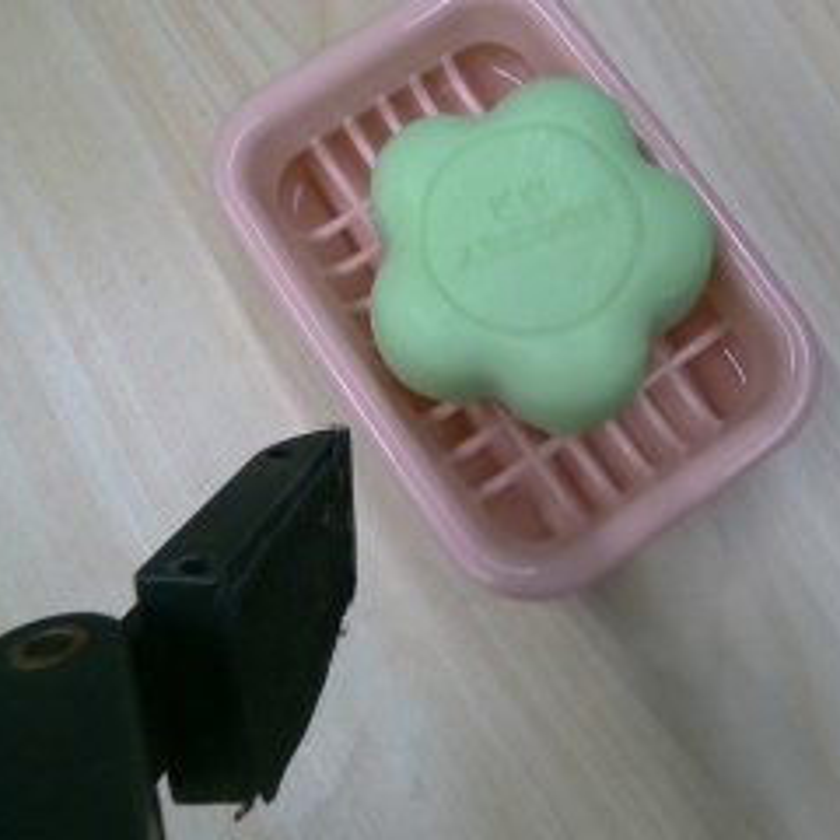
Operator: If this photo were flipped left-to-right, on which side would the dish @ 761,411 appear, left or right?
(A) right
(B) left
Robot: B
Operator: In a per-half count of items, which half's total, right or left, does the dish @ 761,411 add to?
(A) left
(B) right
Robot: B
